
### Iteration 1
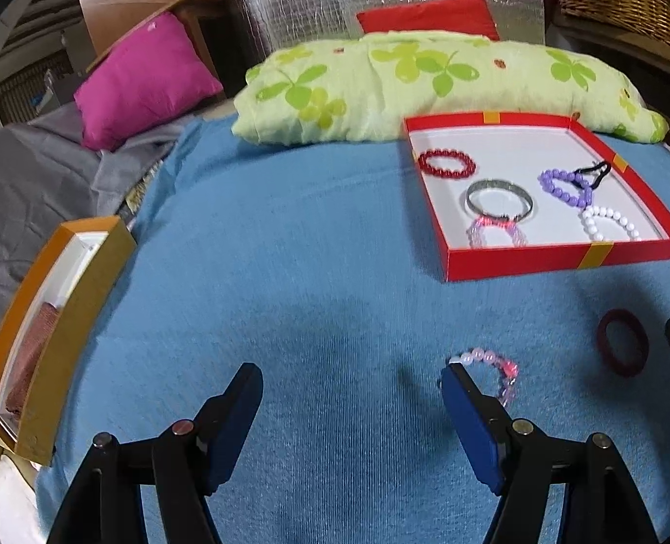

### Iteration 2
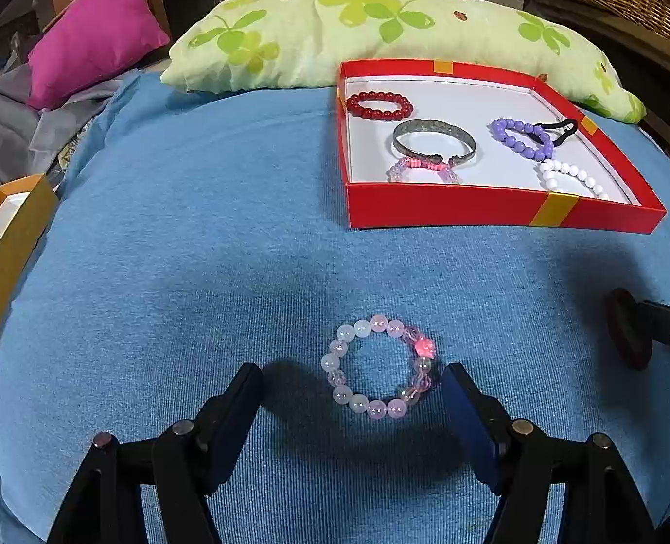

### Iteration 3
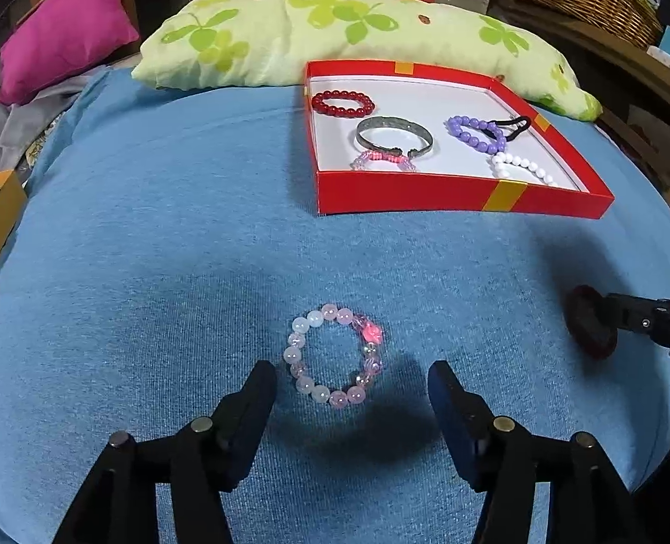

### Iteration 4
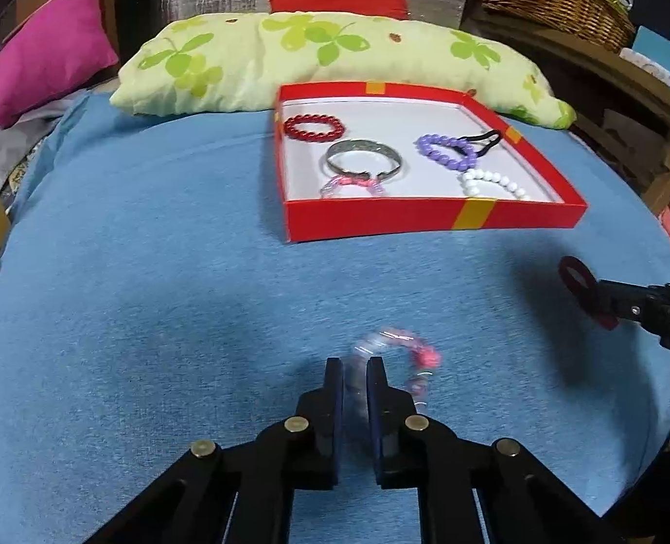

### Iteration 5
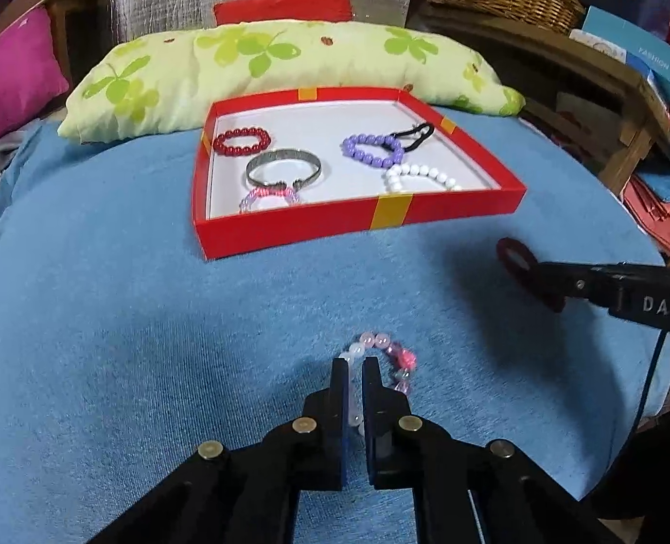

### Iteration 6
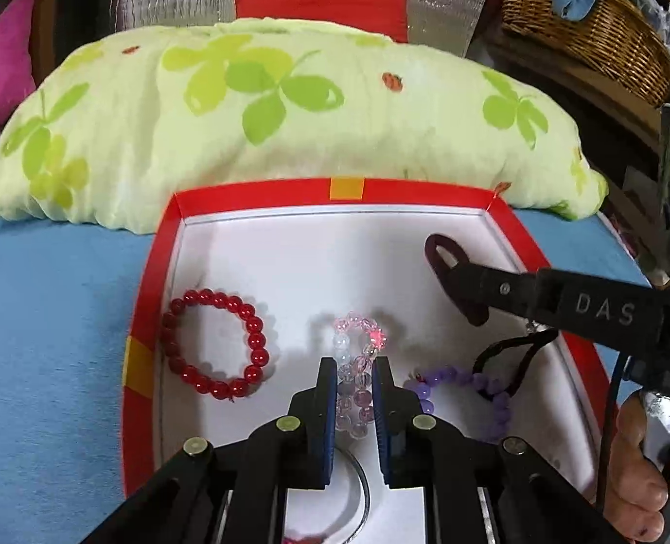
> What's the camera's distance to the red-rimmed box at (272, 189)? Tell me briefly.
Roughly 20.2 cm from the viewpoint.
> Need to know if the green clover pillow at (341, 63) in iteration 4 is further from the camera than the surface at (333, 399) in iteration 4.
Yes.
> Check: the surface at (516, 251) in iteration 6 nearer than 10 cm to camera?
No.
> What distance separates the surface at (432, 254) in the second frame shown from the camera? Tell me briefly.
Depth: 15.2 cm.
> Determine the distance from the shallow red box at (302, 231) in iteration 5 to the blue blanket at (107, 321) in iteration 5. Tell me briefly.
Around 14.2 cm, point to point.
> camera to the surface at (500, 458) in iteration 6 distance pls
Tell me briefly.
Estimated at 5.7 cm.
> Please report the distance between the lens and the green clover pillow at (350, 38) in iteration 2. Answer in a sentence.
It's 28.8 cm away.
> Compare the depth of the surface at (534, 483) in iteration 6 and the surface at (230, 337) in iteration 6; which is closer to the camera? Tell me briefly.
Going with the surface at (534, 483) in iteration 6.
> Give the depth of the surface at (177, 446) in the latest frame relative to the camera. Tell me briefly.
About 10.9 cm.
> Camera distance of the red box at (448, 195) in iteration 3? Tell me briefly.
17.2 cm from the camera.
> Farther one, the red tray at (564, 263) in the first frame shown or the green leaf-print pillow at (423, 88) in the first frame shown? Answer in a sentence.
The green leaf-print pillow is farther.
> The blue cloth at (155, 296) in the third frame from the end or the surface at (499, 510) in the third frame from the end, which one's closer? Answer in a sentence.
The surface at (499, 510) in the third frame from the end is closer to the camera.
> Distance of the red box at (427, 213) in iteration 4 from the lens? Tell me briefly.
Depth: 18.1 cm.
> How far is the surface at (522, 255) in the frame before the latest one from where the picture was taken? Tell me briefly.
Around 18.1 cm.
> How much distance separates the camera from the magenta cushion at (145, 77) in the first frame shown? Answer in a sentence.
It's roughly 49.9 cm from the lens.
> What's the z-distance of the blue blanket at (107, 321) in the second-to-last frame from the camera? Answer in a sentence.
It's roughly 14.8 cm from the lens.
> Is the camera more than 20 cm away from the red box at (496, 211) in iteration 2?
No.
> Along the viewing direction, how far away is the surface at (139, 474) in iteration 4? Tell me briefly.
9.6 cm from the camera.
